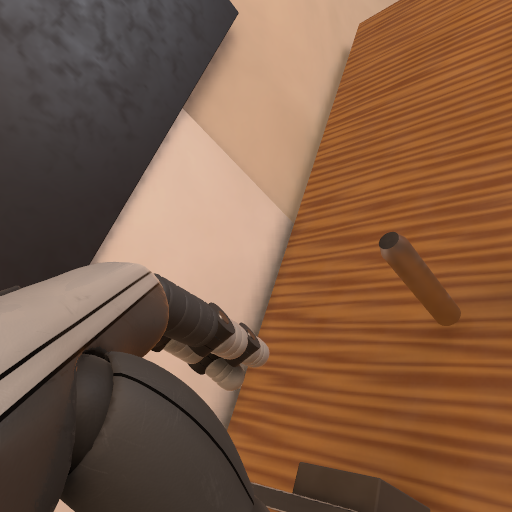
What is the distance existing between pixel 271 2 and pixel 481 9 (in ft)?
1.465

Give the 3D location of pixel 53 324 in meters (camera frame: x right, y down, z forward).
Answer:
(-0.037, 0.013, 0.080)

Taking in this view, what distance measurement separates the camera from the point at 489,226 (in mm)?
562

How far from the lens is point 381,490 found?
0.332 meters

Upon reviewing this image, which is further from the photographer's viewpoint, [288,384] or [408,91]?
[408,91]

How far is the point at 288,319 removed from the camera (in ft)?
2.313

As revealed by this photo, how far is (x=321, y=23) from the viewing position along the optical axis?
1164 millimetres

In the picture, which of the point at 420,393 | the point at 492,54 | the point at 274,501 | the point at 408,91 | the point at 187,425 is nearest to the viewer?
the point at 187,425

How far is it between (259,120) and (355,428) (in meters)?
0.632

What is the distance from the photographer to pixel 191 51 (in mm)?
738

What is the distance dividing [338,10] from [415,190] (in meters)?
0.821

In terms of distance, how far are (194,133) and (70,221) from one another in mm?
278

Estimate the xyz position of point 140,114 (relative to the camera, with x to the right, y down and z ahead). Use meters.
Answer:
(-0.170, -0.208, 0.641)

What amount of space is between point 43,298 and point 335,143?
90.0 centimetres

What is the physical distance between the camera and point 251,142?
34.52 inches

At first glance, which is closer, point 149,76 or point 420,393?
point 420,393

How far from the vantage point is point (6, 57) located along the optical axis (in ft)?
1.687

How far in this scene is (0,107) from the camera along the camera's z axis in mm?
501

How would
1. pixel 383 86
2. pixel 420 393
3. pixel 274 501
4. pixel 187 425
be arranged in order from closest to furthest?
1. pixel 187 425
2. pixel 274 501
3. pixel 420 393
4. pixel 383 86

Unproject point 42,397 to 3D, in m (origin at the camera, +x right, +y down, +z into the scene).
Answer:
(-0.032, 0.021, 0.066)

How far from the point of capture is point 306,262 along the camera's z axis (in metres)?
0.759

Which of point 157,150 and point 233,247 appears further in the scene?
point 233,247

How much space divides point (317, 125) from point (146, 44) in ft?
1.676
